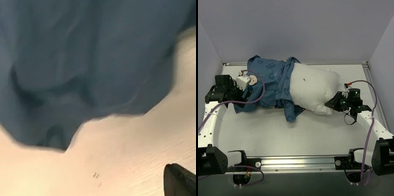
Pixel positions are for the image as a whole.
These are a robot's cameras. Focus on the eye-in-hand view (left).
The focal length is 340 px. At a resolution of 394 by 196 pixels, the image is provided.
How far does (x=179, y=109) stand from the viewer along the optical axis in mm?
308

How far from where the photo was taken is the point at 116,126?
32.3 centimetres

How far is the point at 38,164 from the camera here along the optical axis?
0.345 m

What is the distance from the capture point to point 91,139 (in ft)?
1.082

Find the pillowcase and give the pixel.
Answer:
(88, 24)

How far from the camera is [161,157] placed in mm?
317

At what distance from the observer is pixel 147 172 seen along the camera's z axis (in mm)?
321

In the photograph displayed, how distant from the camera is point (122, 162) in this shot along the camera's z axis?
0.326 meters

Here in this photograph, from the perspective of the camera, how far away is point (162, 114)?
31.2 cm
